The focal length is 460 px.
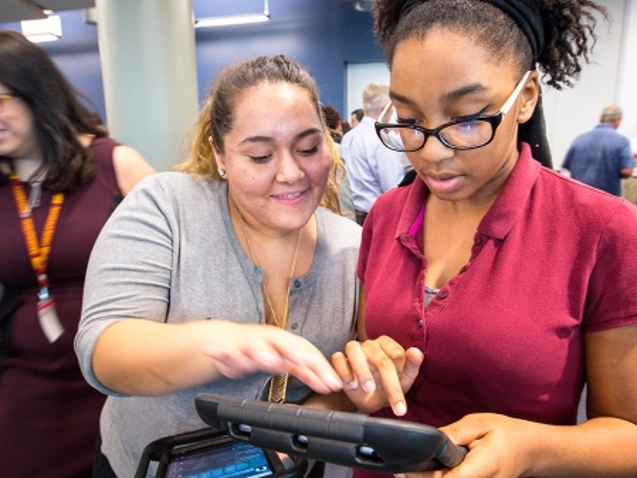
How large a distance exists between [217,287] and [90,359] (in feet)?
0.87

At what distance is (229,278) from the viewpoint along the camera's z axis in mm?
1014

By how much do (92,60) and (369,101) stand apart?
7.86 metres

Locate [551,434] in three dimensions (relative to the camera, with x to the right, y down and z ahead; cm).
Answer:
(34, 29, 65)

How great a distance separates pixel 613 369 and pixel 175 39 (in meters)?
3.13

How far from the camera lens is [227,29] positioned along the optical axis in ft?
27.5

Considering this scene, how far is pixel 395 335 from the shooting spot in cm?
82

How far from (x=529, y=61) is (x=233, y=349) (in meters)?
0.64

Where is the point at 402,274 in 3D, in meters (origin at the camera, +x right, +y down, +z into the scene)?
(0.16, 0.07, 0.84)

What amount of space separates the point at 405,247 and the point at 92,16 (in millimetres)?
8199

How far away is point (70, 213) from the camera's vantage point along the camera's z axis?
52.8 inches

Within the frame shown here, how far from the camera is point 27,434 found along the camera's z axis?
1.24 meters

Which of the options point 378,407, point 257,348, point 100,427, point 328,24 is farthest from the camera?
point 328,24

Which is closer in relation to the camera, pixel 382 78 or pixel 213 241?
pixel 213 241

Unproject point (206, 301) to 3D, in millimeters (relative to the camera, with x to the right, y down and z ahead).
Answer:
(-232, 131, 983)

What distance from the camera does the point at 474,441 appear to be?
1.94ft

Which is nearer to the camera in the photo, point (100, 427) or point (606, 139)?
point (100, 427)

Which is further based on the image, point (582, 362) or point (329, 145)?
point (329, 145)

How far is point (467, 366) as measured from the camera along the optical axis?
0.72 meters

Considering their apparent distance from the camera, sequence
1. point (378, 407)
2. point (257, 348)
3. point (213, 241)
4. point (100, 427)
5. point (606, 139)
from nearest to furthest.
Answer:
point (257, 348), point (378, 407), point (213, 241), point (100, 427), point (606, 139)

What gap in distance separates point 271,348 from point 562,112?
19.8ft

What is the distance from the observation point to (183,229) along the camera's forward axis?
1009 mm

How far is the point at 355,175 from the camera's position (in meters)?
3.55
